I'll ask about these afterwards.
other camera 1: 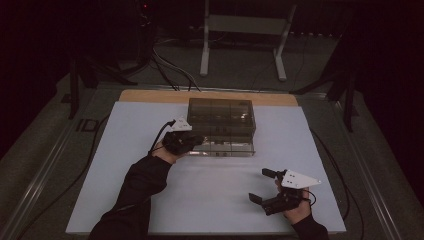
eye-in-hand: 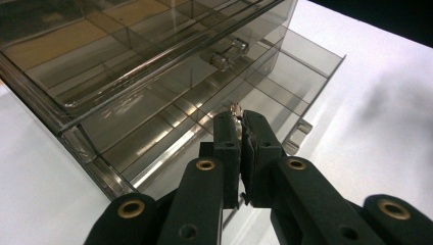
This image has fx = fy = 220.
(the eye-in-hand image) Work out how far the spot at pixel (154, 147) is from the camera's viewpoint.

It's 20.5 centimeters away.

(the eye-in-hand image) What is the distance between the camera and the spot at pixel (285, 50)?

The camera is 25.3 centimeters from the spot at pixel (285, 50).

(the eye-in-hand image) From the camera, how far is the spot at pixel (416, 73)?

32.2 centimeters from the camera.

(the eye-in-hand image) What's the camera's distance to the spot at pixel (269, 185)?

I'd say 7.9 centimeters.

